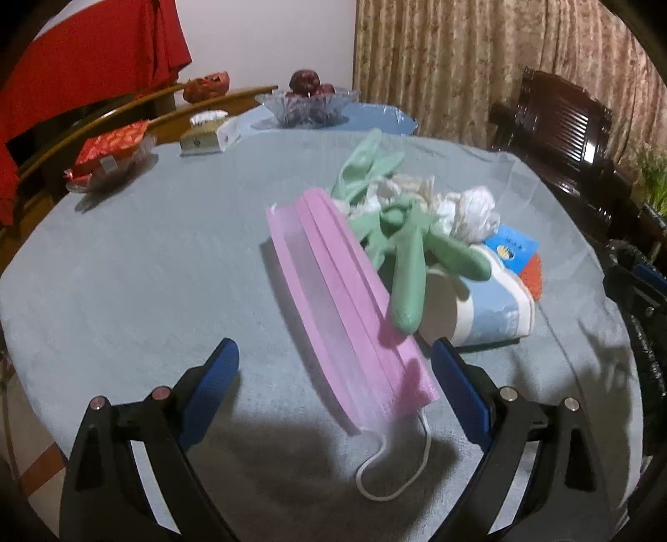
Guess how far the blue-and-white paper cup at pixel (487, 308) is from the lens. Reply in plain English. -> That's 13.0 centimetres.
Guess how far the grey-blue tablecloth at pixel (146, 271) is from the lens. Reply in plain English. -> That's 20.8 centimetres.
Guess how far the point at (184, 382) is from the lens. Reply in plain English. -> That's 7.4 centimetres.
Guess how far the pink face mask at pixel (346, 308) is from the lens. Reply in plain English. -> That's 14.4 centimetres.
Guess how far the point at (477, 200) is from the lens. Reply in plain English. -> That's 17.1 centimetres.
